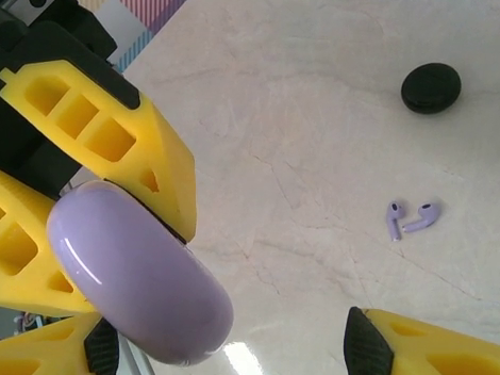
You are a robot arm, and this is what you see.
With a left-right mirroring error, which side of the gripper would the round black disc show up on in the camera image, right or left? Left
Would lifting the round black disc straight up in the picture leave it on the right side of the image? Yes
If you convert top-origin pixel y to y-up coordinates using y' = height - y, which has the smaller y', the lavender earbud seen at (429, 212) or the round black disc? The lavender earbud
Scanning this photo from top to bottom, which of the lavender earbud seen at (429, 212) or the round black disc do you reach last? The lavender earbud
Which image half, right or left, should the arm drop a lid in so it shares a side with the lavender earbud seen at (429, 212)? Right
